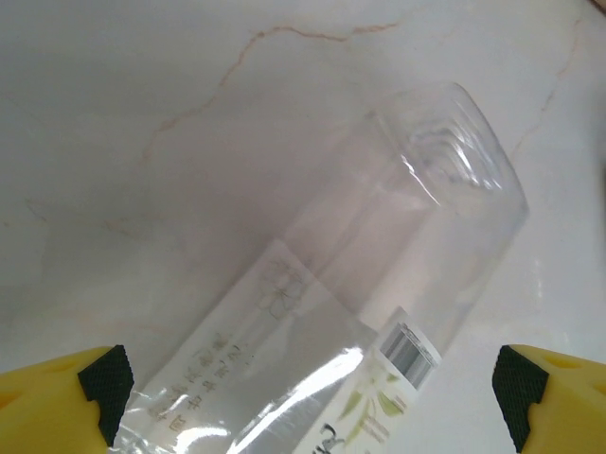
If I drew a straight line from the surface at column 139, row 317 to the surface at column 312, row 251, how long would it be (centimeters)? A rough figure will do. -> Roughly 7 centimeters.
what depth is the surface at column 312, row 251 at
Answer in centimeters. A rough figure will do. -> Its depth is about 15 centimeters.
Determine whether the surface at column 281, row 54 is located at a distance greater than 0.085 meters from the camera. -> Yes.
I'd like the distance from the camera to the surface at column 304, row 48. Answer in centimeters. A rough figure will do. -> The camera is 15 centimeters from the surface at column 304, row 48.
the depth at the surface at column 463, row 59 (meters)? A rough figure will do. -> The depth is 0.19 meters.
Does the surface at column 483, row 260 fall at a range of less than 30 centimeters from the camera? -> Yes.
